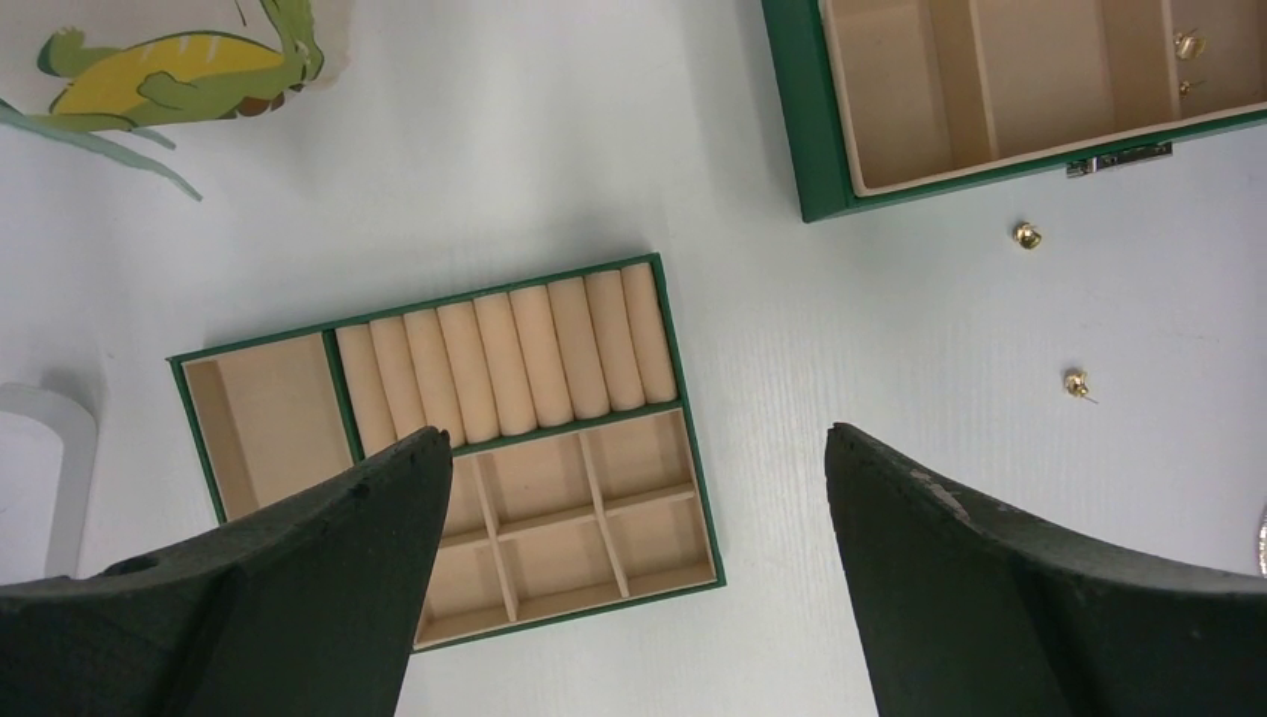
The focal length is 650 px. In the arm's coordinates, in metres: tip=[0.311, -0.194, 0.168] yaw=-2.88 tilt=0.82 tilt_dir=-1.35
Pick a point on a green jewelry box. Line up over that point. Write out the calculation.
Green jewelry box: at (529, 365)
Going straight down, the gripper lands at: (625, 383)
Gap right in the image ~ -0.042 m
Gap up in the image ~ 0.008 m
Image right, in the arm's axes = (cos(yaw), sin(yaw)) = (cos(-2.88), sin(-2.88)) = (-0.966, -0.259)
Image up, in the arm's axes = (-sin(yaw), cos(yaw)) = (0.259, -0.966)
Move = gap right * image right + gap up * image up = -0.042 * (-0.966, -0.259) + 0.008 * (0.259, -0.966) = (0.043, 0.003) m
Target = tip + move = (0.311, -0.194) + (0.043, 0.003) = (0.354, -0.191) m
Length of the move = sqrt(0.043**2 + 0.003**2) = 0.043 m
Lined up before the move (within 0.02 m)? 0.043 >= 0.02, so no
